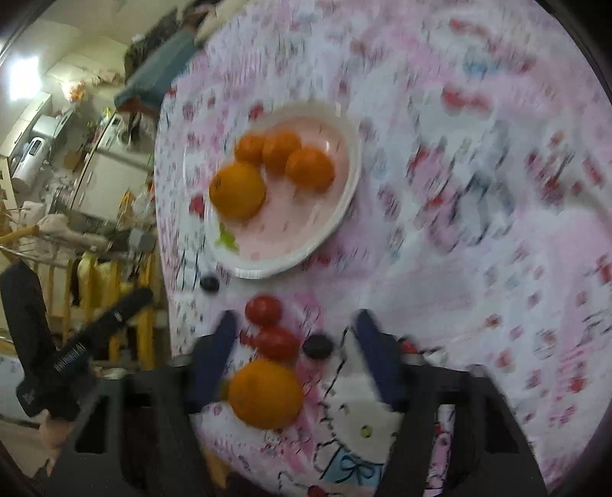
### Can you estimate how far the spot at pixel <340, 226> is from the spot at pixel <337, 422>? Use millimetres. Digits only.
154

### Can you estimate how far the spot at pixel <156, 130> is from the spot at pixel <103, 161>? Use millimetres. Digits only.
1984

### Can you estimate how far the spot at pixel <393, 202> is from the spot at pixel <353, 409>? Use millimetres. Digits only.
156

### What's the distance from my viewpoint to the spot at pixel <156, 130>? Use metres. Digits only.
0.619

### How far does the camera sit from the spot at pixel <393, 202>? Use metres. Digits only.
0.166

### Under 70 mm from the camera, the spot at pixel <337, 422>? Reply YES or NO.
NO

